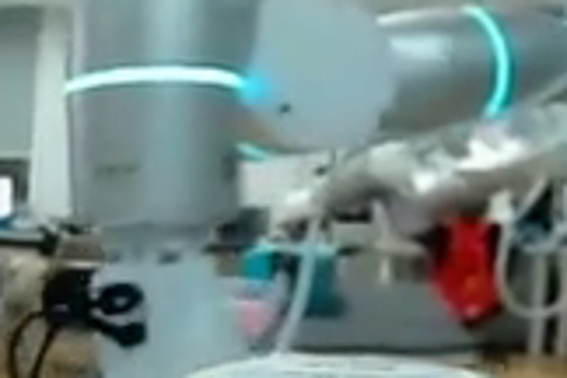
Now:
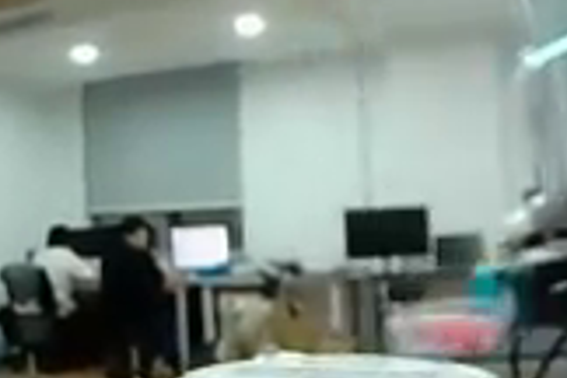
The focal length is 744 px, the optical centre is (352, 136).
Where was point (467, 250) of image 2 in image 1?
[249, 225]
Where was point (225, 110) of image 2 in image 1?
[23, 56]
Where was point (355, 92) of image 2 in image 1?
hidden
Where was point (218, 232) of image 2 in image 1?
[3, 183]
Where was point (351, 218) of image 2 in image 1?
hidden
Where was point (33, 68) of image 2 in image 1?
out of view
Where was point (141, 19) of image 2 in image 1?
out of view
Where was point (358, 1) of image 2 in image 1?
out of view
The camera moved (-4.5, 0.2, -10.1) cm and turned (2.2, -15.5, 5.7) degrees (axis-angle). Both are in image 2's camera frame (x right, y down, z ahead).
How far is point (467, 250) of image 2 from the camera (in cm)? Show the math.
Match in image 1: (249, 225)
Lens distortion: small
With the camera's turn undone = (249, 225) rotated by (-2.2, 15.5, -5.7) degrees = (462, 254)
Disparity in x = 462 - 467 = -5 px, too small to triangulate
Depth ≈ 489.6 cm
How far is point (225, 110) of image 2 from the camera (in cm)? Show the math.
Match in image 1: (23, 56)
Lens distortion: too large to triangulate
Depth ≈ 541.6 cm
